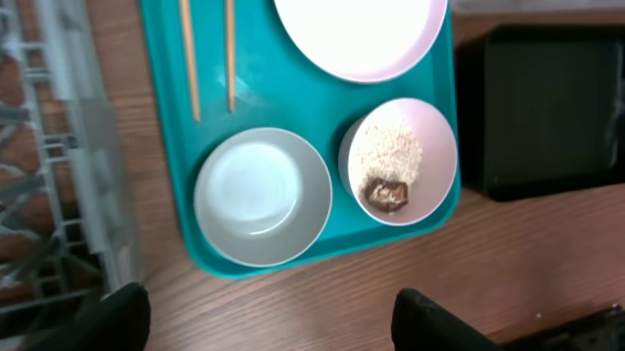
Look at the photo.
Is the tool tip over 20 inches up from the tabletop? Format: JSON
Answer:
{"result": false}
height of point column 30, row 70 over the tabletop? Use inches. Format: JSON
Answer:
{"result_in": 0.7}
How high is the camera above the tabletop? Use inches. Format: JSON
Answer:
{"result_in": 13.4}
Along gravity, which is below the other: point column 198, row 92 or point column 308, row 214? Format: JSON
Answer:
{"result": "point column 198, row 92"}
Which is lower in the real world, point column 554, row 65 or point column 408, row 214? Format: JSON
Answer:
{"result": "point column 554, row 65"}
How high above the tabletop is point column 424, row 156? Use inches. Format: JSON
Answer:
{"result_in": 0.6}
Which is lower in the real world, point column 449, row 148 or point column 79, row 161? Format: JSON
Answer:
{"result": "point column 449, row 148"}
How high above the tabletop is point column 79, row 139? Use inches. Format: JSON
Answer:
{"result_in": 4.0}
